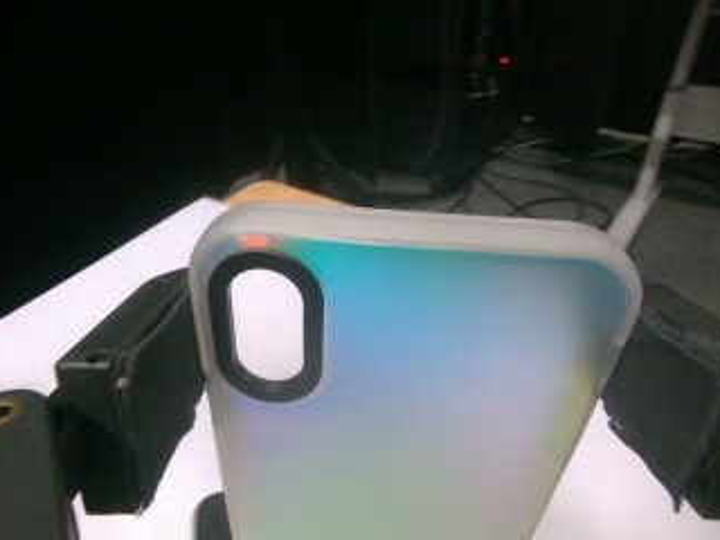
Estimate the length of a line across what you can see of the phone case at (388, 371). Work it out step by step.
Actual span ≈ 6.7 cm
Edges: (205, 371), (610, 371)
Span in pixels = 610 - 205 = 405 px
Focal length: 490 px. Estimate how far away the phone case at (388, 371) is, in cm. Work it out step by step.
Depth = focal length * actual span / span in pixels = 490 * 6.7 / 405 = 8.1 cm
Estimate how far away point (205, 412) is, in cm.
36.3
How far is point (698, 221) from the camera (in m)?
1.50
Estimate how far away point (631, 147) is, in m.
1.83
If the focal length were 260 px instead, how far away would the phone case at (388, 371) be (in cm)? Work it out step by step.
Depth = focal length * actual span / span in pixels = 260 * 6.7 / 405 = 4.3 cm
